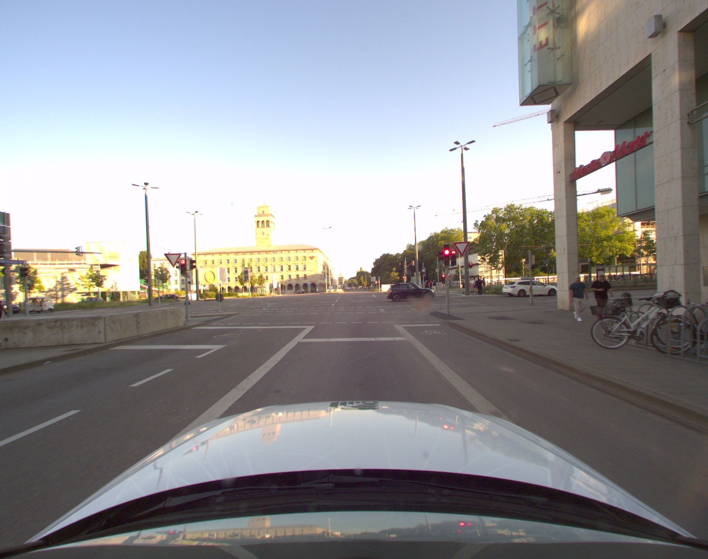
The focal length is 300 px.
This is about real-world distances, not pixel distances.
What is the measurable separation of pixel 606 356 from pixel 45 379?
10409mm

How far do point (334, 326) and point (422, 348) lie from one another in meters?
5.24

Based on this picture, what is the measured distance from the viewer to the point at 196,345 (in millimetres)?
8219

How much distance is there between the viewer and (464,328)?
1051 cm

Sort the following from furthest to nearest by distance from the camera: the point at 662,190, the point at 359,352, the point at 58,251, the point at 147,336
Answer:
the point at 58,251
the point at 662,190
the point at 147,336
the point at 359,352

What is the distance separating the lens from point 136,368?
5.86 meters

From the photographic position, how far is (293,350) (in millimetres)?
7526

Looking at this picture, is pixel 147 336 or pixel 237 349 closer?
pixel 237 349

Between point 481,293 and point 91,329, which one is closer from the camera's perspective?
point 91,329

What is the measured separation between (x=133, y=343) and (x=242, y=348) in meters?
3.65

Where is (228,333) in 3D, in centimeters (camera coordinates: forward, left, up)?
(1053, 447, -190)

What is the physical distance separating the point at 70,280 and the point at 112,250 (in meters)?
10.5

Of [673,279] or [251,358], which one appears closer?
[251,358]

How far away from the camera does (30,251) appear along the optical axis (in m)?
21.8

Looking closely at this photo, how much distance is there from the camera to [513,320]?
40.4ft

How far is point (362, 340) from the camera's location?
858 cm

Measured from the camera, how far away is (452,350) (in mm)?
7176

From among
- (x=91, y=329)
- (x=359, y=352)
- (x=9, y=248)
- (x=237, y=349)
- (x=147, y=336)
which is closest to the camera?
(x=359, y=352)

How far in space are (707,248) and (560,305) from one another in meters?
6.57

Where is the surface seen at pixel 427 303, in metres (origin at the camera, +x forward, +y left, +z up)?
(22.85, -5.64, -1.83)

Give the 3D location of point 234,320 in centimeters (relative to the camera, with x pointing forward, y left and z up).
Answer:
(1476, 600, -204)

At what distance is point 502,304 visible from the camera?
2002 cm

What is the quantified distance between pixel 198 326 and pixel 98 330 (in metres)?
4.31
